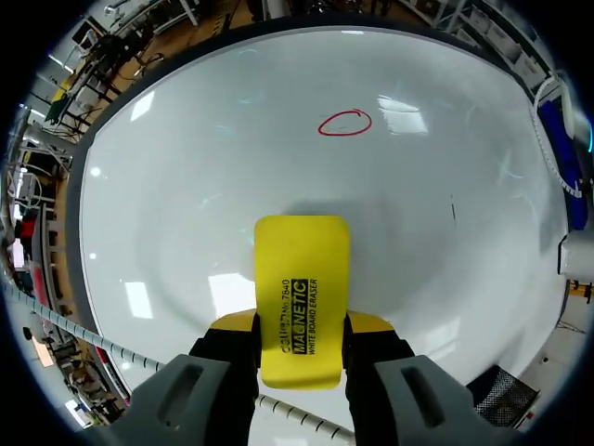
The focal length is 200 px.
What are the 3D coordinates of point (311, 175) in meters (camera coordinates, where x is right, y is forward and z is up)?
(0.006, 0.127, 0.035)

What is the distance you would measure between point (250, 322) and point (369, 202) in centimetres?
10.1

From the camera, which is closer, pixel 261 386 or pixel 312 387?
pixel 312 387

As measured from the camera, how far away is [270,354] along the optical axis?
8.7cm

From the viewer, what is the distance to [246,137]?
0.433ft

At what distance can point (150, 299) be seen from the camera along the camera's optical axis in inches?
5.11

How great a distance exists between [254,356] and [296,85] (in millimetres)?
189

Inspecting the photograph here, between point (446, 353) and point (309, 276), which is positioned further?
point (446, 353)

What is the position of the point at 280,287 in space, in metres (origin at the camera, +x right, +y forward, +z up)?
(-0.010, 0.089, -0.028)

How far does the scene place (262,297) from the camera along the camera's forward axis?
0.089m

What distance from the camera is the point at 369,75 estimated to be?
0.425 feet

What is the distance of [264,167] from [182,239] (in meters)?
0.083

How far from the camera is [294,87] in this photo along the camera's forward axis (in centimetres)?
13.3

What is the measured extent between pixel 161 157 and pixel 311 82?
0.491 ft

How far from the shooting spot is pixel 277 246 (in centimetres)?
9.1

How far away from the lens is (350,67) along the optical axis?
5.18 inches

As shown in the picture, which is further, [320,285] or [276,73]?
[276,73]

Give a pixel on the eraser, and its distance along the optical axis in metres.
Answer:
(302,260), 0.090 metres
